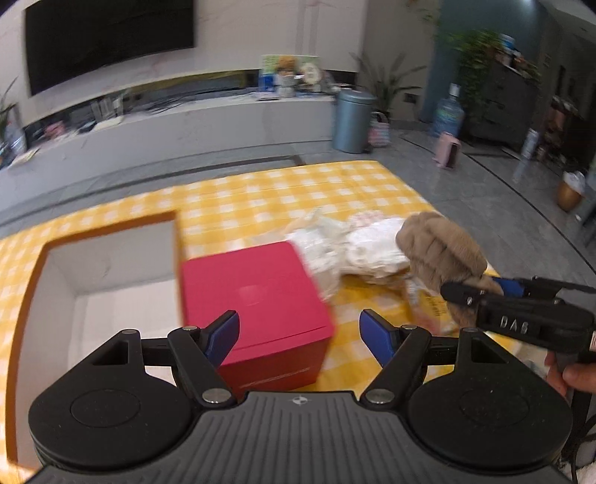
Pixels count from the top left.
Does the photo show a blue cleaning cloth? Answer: No
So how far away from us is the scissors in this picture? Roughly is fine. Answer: Scissors not visible
